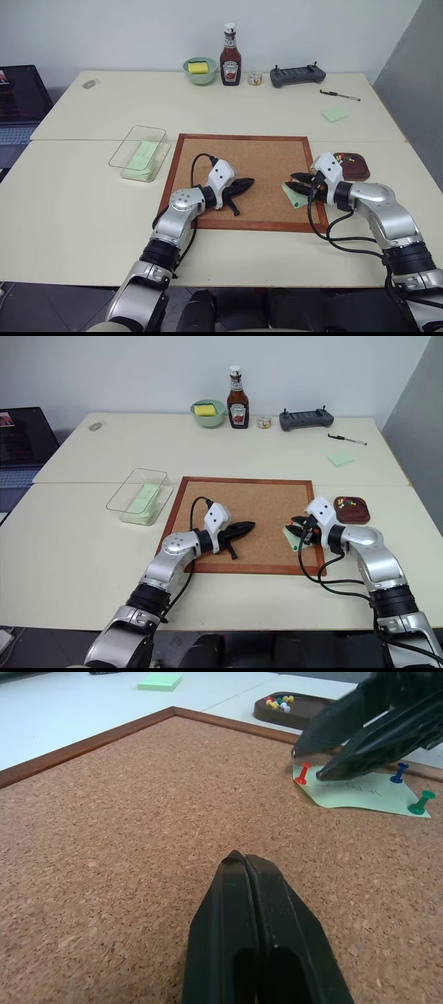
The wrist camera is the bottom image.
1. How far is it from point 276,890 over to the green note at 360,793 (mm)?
128 mm
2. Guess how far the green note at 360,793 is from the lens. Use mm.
169 mm
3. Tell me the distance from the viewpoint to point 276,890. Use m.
0.073 m
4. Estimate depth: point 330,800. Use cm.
16.3 cm
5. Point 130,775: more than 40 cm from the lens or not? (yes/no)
no
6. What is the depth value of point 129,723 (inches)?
9.8 in
